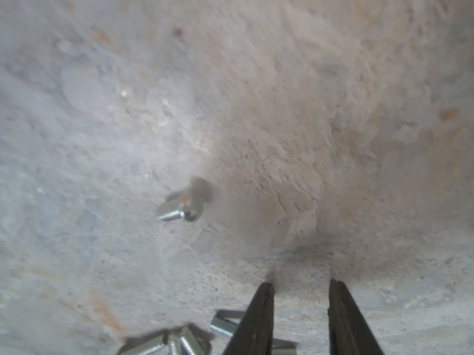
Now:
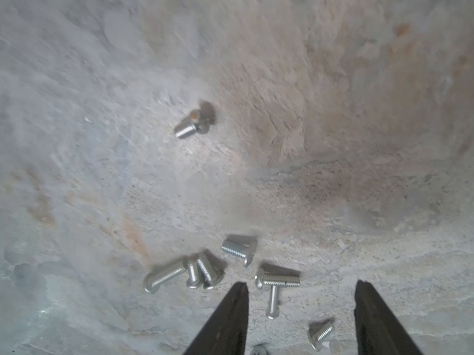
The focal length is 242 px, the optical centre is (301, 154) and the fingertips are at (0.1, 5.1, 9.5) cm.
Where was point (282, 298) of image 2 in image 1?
out of view
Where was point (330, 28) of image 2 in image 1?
[363, 107]
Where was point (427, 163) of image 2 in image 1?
[451, 247]
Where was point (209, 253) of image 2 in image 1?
[195, 326]
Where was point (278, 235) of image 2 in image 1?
[276, 310]
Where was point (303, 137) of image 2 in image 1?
[315, 219]
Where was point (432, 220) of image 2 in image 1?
[446, 298]
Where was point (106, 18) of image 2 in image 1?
[65, 75]
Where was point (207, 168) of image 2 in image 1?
[197, 246]
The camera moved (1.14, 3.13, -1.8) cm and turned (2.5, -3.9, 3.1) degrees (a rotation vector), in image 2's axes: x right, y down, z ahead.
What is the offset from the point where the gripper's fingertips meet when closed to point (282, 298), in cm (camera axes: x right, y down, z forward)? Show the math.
Match in image 1: out of view, so can't triangulate
Depth ≈ 14.1 cm
Right of the camera ≈ -1.1 cm
Down from the camera ≈ 7.8 cm
Offset = (right, down, depth) - fingertips = (-1.1, 7.8, 14.1) - (0.1, 5.1, 9.5) = (-1.2, 2.7, 4.6) cm
Between the fingers? no
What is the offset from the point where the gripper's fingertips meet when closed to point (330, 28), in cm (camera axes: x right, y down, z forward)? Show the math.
Match in image 1: (363, 107)
Lens distortion: small
Without the rotation = (363, 107) rotated by (-2.5, 3.9, -3.1) degrees = (378, 113)
Disparity in y = 113 - 28 = 85 px
Pixels from centre = 113 - 154 = -41 px
Depth = (focal length * move down - pixels from centre * move ahead) / disparity = (242 * 3.13 - (-41) * (-1.8)) / 85 = (757.46 - 73.8) / 85 = 683.66 / 85 = 8.0 cm
Right of the camera ≈ 1.0 cm
Down from the camera ≈ -3.9 cm
Offset = (right, down, depth) - fingertips = (1.0, -3.9, 8.0) - (0.1, 5.1, 9.5) = (0.9, -9.0, -1.5) cm
Between the fingers? no
